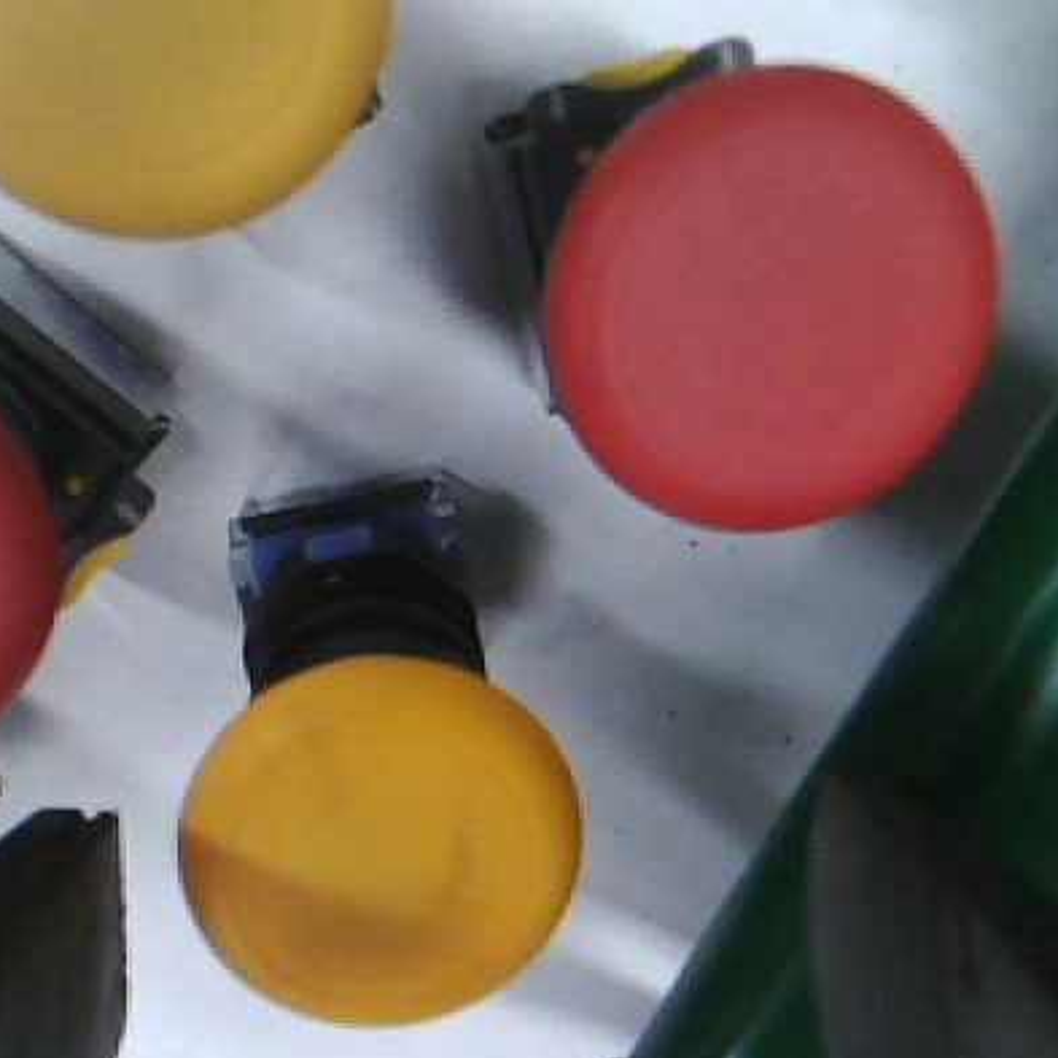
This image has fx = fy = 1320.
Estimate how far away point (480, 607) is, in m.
0.20
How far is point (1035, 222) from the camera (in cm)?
18.4
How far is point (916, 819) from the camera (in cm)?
11.1
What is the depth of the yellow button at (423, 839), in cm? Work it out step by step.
Real size ≈ 3.8 cm
Opposite edges: (181, 839), (580, 839)
Apparent size = 580 − 181 = 399 px
Distance = focal length × real size / apparent size = 1320 × 3.8 / 399 = 12.6 cm
